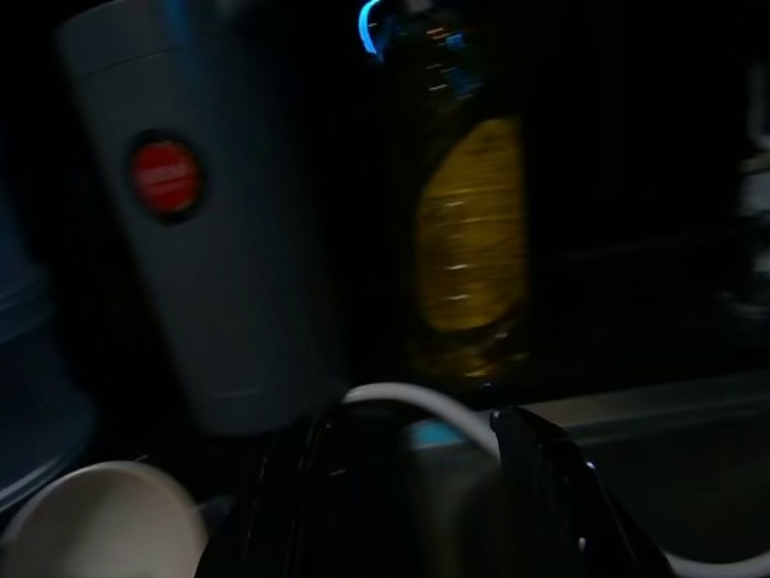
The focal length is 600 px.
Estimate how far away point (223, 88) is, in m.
0.281
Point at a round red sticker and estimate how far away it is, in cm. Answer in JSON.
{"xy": [164, 167], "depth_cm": 28.7}
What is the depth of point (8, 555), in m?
0.197
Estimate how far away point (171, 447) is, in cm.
35.7
